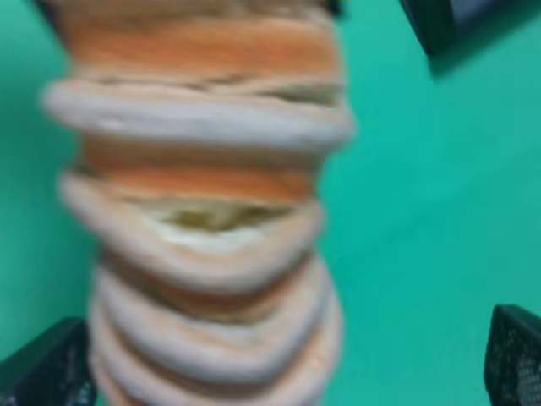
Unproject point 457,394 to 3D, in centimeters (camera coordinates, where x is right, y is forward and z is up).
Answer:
(11.7, 33.0, -12.1)

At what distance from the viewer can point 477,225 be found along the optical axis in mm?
334

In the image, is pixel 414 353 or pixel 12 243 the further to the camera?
pixel 414 353

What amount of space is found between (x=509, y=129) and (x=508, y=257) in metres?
0.083

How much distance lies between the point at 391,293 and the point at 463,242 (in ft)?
0.188

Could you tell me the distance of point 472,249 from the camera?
334mm

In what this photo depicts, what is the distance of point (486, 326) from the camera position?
33.5 centimetres

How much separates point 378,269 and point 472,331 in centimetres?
7.4

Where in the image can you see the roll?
(204, 211)

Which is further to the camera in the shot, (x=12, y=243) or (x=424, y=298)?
(x=424, y=298)

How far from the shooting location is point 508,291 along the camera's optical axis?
1.107ft

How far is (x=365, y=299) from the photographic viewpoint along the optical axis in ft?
1.062

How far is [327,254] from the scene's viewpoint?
1.049 ft

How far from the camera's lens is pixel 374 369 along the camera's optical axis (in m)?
0.324

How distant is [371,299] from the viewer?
324mm

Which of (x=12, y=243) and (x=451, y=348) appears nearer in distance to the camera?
(x=12, y=243)

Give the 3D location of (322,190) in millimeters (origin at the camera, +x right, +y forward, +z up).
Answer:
(31, 318, 8)

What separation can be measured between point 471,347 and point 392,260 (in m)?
0.076
